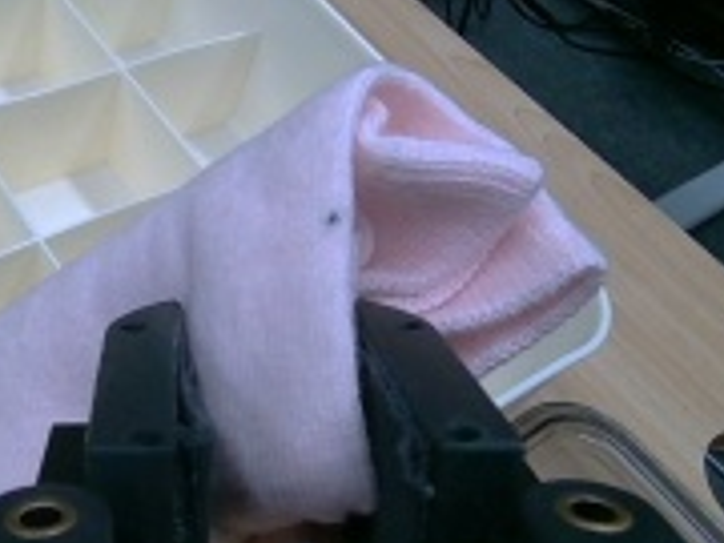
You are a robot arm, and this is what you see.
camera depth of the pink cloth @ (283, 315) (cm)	8.9
